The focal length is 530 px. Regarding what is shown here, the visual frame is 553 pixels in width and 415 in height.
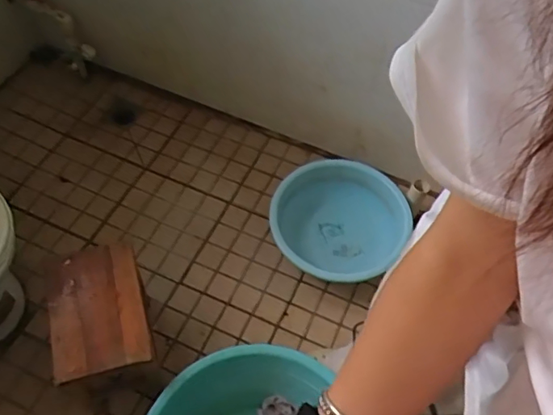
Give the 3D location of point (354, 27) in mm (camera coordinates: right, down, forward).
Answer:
(196, -451, 1323)

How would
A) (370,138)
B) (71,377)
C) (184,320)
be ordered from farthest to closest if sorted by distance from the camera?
(370,138)
(184,320)
(71,377)

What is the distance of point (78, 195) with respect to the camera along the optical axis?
1.617 metres

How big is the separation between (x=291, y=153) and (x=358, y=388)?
4.510 feet

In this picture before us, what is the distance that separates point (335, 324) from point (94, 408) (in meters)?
0.624

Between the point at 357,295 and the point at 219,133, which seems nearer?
the point at 357,295

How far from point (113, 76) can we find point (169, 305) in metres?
0.860

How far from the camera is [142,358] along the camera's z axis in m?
1.074

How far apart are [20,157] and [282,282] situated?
0.929 m

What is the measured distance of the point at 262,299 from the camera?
1445 millimetres

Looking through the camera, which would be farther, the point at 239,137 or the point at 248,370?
the point at 239,137

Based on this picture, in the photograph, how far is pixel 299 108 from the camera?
1.536 meters

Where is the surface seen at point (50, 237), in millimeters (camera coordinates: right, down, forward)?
(-655, 88, 1532)

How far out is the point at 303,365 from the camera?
119.9 cm

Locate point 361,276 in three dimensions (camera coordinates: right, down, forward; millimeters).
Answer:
(214, 175, 1339)

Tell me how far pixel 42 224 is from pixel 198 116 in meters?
0.598

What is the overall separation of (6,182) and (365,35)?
3.788 feet

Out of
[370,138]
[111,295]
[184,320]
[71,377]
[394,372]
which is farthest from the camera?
[370,138]

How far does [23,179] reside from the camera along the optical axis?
166.0 centimetres

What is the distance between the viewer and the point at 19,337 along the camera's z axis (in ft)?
4.454

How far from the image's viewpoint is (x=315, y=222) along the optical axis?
1.510 meters

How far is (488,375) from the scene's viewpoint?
43.5cm
